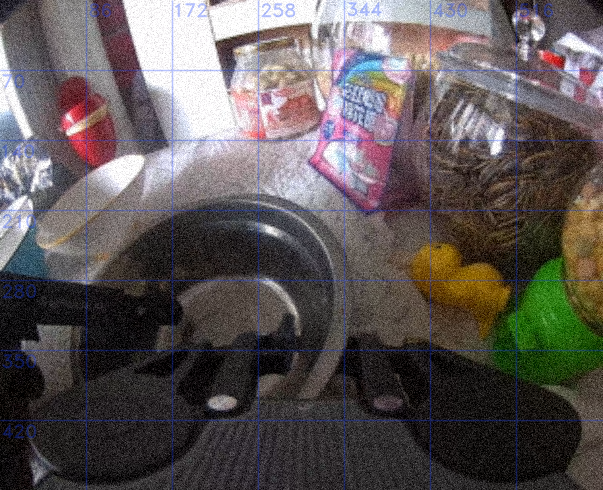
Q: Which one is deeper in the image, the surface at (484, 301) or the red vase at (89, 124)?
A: the red vase at (89, 124)
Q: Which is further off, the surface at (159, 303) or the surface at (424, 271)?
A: The surface at (424, 271) is farther.
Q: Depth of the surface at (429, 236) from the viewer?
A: The camera is 8.5 inches from the surface at (429, 236).
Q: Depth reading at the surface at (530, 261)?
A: The depth is 5.3 inches.
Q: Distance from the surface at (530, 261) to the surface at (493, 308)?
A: Close to 1.6 inches.
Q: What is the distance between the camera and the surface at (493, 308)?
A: It's roughly 5.5 inches from the lens.
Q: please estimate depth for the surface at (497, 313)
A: 5.6 inches, roughly.
